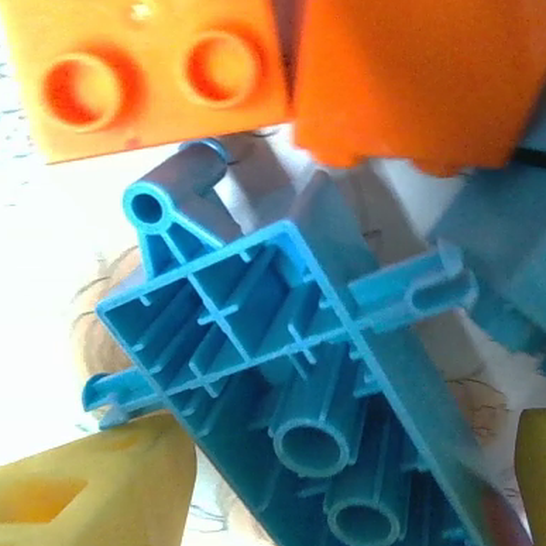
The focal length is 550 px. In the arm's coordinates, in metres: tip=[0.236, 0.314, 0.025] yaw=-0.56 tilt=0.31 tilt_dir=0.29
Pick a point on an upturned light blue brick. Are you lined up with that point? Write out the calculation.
Upturned light blue brick: pixel (305, 371)
Going straight down, the gripper lands at: (356, 438)
Gap right in the image ≈ -0.009 m
Gap up in the image ≈ 0.019 m
Image right, in the arm's axes = (cos(yaw), sin(yaw)) = (cos(-0.56), sin(-0.56)) = (0.847, -0.531)
Image up, in the arm's axes = (-sin(yaw), cos(yaw)) = (0.531, 0.847)
Move = gap right × image right + gap up × image up = -0.009 × (0.847, -0.531) + 0.019 × (0.531, 0.847) = (0.002, 0.021) m
New position = tip + move = (0.236, 0.314) + (0.002, 0.021) = (0.238, 0.335) m
Distance to move = √(0.002² + 0.021²) = 0.021 m
Lined up (within 0.02 m)? 0.021 ≥ 0.02, so no
